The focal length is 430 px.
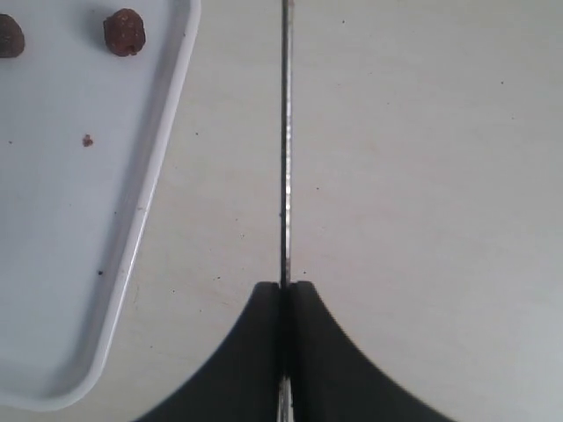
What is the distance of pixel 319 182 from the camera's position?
9.97 inches

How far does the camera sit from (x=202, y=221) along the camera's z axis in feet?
0.808

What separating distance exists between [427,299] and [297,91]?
0.143 m

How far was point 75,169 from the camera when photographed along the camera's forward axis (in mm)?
242

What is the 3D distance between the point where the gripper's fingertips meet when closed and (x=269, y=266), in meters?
0.128

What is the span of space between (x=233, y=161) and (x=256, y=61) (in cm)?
6.1

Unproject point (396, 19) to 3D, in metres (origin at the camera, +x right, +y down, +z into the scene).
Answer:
(0.070, -0.105, 0.264)

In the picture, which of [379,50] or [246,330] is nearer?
[246,330]

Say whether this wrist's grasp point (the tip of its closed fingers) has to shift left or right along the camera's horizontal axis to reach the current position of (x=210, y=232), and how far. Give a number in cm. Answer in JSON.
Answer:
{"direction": "left", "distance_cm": 4.1}

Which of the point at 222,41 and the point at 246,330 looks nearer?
the point at 246,330

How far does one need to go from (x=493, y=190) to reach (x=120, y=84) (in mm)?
226

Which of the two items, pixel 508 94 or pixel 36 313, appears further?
pixel 508 94

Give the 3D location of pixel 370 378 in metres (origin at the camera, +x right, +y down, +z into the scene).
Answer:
(0.015, 0.031, 0.073)

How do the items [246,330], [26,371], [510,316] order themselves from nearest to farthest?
[246,330]
[26,371]
[510,316]

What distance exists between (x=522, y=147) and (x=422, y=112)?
0.064m

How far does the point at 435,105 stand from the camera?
262 mm

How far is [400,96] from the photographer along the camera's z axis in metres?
0.261

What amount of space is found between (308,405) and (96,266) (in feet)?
0.666

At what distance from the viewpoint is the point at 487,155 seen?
0.859 feet

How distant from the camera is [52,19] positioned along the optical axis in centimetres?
24.7

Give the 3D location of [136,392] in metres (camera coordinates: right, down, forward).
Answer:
(-0.078, 0.108, 0.237)

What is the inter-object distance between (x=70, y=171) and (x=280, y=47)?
5.45 inches

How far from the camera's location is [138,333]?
24.0 centimetres

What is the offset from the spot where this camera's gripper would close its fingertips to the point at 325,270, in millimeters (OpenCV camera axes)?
(25, 11, 129)

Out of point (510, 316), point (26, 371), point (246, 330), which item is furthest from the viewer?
point (510, 316)

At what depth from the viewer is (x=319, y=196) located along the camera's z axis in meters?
0.253

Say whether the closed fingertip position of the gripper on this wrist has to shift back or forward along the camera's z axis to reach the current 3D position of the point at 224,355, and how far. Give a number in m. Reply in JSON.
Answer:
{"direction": "back", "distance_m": 0.039}
